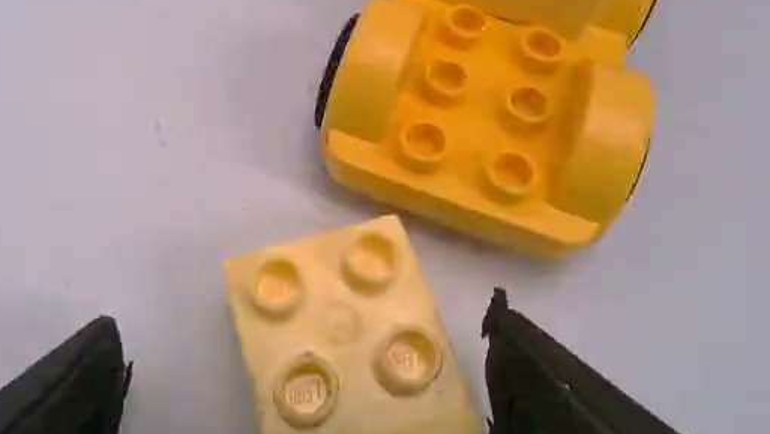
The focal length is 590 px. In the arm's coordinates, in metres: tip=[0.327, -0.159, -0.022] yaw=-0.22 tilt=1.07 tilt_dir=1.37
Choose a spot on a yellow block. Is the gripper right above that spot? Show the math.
Yellow block: pixel (362, 367)
Spot straight below the gripper: (305, 344)
Gap right in the picture ≈ 0.009 m
Gap up in the picture ≈ -0.005 m
Picture right, in the arm's axes = (cos(yaw), sin(yaw)) = (cos(-0.22), sin(-0.22)) = (0.976, -0.218)
Picture up, in the arm's axes = (-sin(yaw), cos(yaw)) = (0.218, 0.976)
Move = gap right × picture right + gap up × picture up = 0.009 × (0.976, -0.218) + (-0.005) × (0.218, 0.976) = (0.008, -0.007) m
Target = tip + move = (0.327, -0.159) + (0.008, -0.007) = (0.335, -0.166) m
Distance to move = √(0.008² + (-0.007)²) = 0.011 m
Lined up (within 0.02 m)? 0.011 < 0.02, so yes
